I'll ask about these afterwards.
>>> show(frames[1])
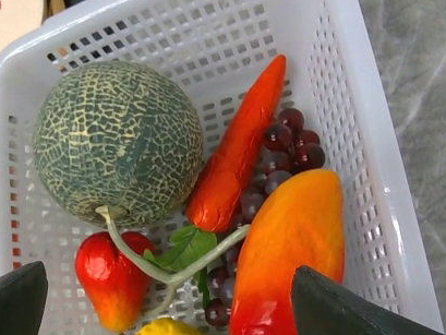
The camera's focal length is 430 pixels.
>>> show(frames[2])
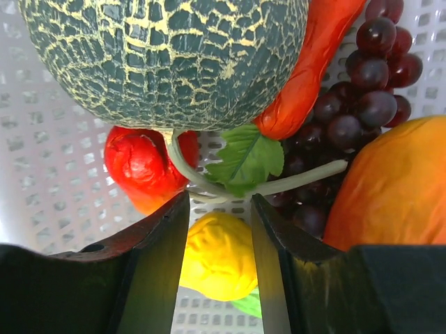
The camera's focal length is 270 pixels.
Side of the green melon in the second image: left.
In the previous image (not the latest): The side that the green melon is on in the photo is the left.
